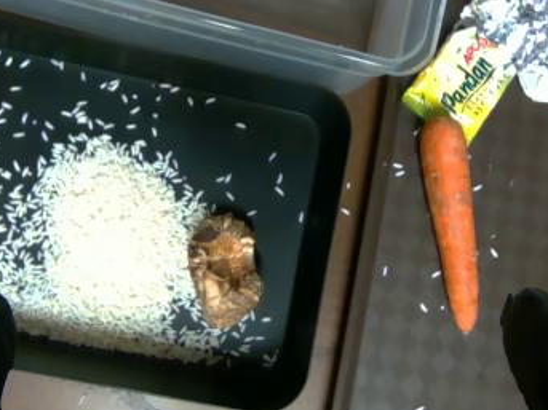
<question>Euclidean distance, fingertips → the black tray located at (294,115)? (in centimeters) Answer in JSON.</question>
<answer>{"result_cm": 25.2}</answer>
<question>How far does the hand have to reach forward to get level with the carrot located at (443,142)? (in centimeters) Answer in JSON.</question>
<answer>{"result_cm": 21.6}</answer>
